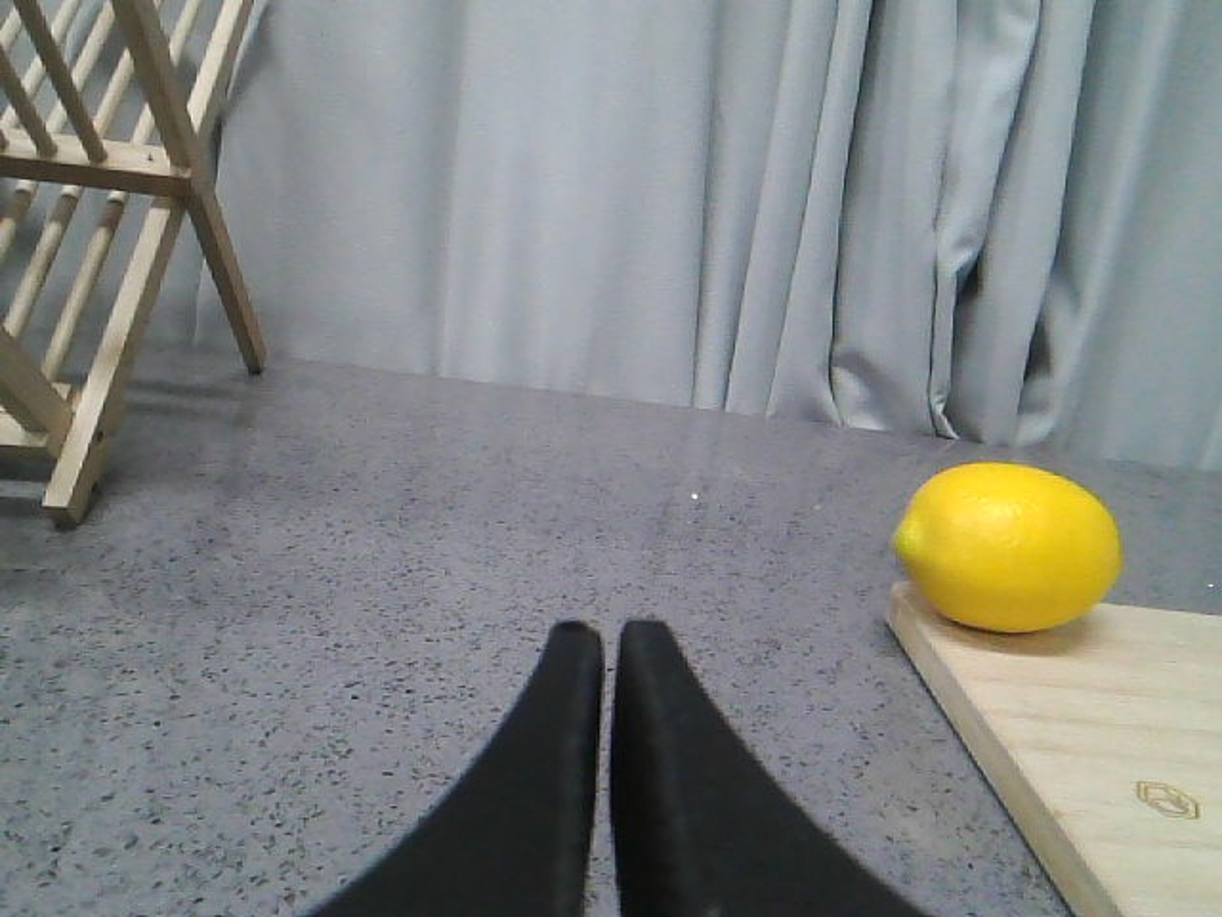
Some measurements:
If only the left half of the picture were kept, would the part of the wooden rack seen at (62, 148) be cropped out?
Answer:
no
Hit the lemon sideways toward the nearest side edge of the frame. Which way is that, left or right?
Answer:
right
